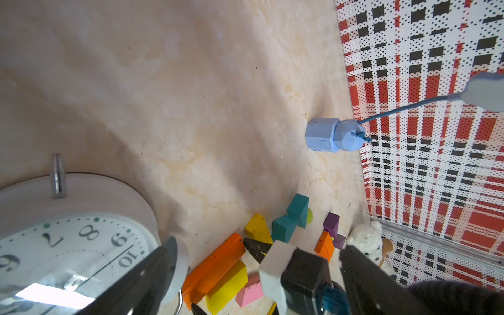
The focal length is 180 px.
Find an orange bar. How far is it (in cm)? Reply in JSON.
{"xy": [205, 276], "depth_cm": 21.4}
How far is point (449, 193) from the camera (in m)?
0.602
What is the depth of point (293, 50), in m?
0.301
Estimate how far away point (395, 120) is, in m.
0.545
